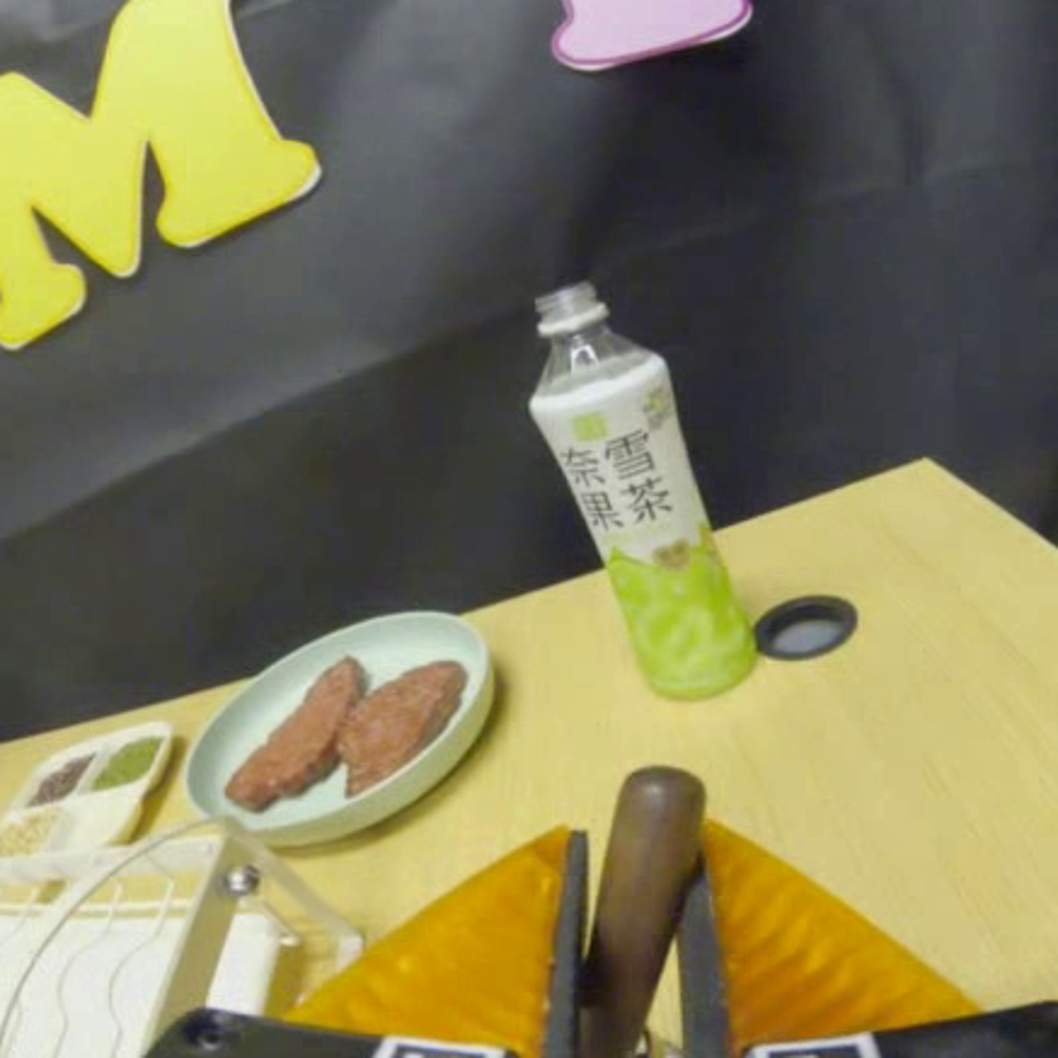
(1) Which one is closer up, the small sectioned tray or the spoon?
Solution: The spoon
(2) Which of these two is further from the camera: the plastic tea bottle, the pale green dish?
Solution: The pale green dish
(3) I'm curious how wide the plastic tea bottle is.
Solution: ~5.0 centimetres
